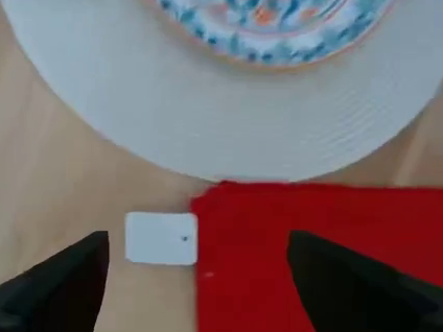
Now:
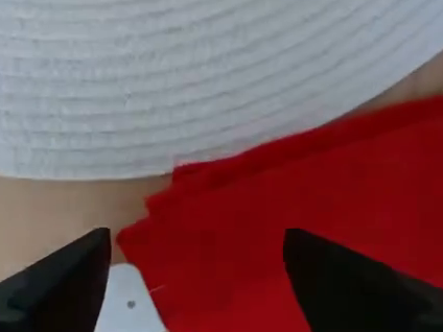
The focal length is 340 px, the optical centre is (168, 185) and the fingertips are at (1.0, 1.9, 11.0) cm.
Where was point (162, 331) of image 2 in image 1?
[194, 262]
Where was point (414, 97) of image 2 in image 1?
[349, 184]
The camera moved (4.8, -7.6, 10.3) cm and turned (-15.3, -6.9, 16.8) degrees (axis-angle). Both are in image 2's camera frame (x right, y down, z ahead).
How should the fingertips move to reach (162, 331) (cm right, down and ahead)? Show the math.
Same point in image 1: (194, 262)
Lens distortion: small
Without the rotation = (194, 262) rotated by (15.3, 6.9, -16.8) degrees = (242, 155)
Disparity in y = 155 - 331 = -176 px
Pixels from centre = 155 - 185 = -30 px
Depth = (focal length · move down - pixels from centre · move ahead) / disparity = (340 · (-7.6) - (-30) · 10.3) / (-176) = (-2584 - (-309)) / (-176) = -2275 / (-176) = 12.9 cm
Right of the camera = (x - centre x) · depth / focal length = (162 - 168) · 12.9 / 340 = -0.2 cm
Down from the camera = (y - centre y) · depth / focal length = (331 - 185) · 12.9 / 340 = 5.5 cm
Offset = (right, down, depth) - fingertips = (-0.2, 5.5, 12.9) - (1.0, 1.9, 11.0) = (-1.2, 3.6, 1.9) cm
Would closing now pinch that exact spot? no
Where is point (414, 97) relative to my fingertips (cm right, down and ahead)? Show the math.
Same point in image 1: (349, 184)
Lens distortion: small
Without the rotation = (349, 184) rotated by (15.3, 6.9, -16.8) degrees = (395, 21)
Disparity in y = 21 - 97 = -76 px
Pixels from centre = 21 - 185 = -164 px
Depth = (focal length · move down - pixels from centre · move ahead) / disparity = (340 · (-7.6) - (-164) · 10.3) / (-76) = (-2584 - (-1689.2)) / (-76) = -894.8 / (-76) = 11.8 cm
Right of the camera ≈ 8.7 cm
Down from the camera ≈ -3.1 cm
Offset = (right, down, depth) - fingertips = (8.7, -3.1, 11.8) - (1.0, 1.9, 11.0) = (7.7, -5.0, 0.8) cm
Would closing now pinch that exact spot? no
